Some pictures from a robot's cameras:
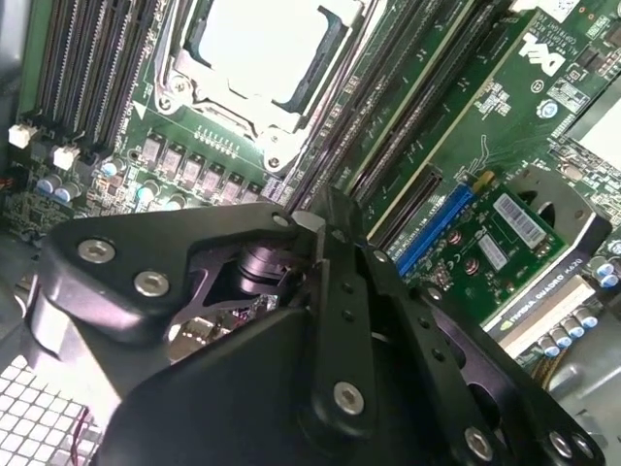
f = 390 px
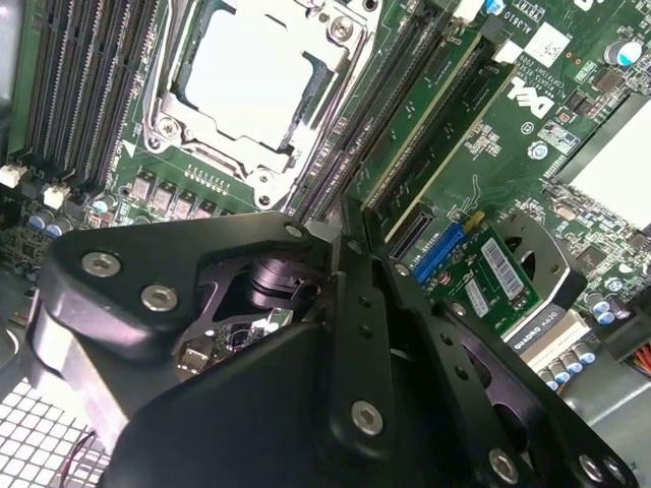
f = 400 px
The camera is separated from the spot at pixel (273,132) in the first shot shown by 17.4 centimetres.
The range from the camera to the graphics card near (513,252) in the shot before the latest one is 13.8 centimetres.
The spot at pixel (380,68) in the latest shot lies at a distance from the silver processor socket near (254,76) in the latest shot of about 5.0 centimetres.
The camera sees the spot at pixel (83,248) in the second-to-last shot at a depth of 7.2 centimetres.
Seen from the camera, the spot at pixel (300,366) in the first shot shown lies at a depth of 7.3 centimetres.
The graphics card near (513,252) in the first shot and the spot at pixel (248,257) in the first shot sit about 9.5 centimetres from each other.
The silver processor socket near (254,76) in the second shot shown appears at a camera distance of 15.9 centimetres.
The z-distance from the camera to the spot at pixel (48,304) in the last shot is 6.9 centimetres.
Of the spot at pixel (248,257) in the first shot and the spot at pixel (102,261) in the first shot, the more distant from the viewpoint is the spot at pixel (248,257) in the first shot.
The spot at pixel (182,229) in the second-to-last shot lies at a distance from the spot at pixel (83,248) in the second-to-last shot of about 2.3 centimetres.
